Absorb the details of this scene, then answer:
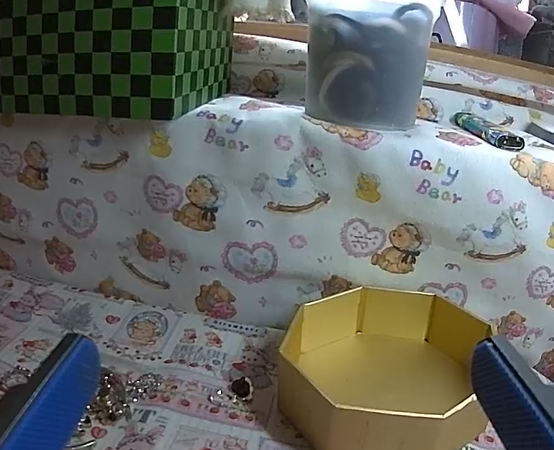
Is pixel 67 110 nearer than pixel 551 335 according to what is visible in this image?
Yes

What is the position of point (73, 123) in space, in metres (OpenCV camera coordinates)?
(-0.139, -0.068, 0.271)

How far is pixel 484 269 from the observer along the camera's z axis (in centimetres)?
26.5

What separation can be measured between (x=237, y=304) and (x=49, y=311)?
13.9 centimetres

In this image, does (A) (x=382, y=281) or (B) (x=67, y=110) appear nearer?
(B) (x=67, y=110)

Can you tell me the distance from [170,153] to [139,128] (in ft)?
0.087

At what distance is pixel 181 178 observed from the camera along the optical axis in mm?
274

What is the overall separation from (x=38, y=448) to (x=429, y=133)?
26.5 cm

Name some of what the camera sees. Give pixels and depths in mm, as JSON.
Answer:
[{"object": "empty gold octagonal box", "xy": [379, 397], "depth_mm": 236}, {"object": "lidded plastic tub", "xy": [372, 42], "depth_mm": 242}]

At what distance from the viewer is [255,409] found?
0.758ft

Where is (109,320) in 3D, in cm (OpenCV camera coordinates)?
(-11.7, 6.7, 28.7)

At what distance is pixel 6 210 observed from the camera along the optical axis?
1.002 feet

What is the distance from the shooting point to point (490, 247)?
256mm

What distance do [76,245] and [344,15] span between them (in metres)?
0.248

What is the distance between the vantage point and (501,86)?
1.067ft

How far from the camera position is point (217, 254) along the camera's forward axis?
0.290 m

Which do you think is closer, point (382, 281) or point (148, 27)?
point (148, 27)

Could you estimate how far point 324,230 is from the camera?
0.906ft
